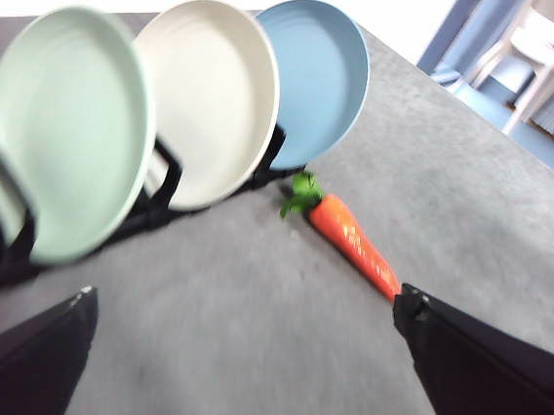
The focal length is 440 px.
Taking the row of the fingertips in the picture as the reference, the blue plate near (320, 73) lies above it.
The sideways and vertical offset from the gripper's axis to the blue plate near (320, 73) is 8.5 centimeters to the right and 4.1 centimeters up.
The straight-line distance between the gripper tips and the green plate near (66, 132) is 31.0 centimeters.
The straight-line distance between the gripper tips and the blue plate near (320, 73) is 44.6 centimeters.
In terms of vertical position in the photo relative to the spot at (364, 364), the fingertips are further up.
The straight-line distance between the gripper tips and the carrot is 37.3 centimeters.
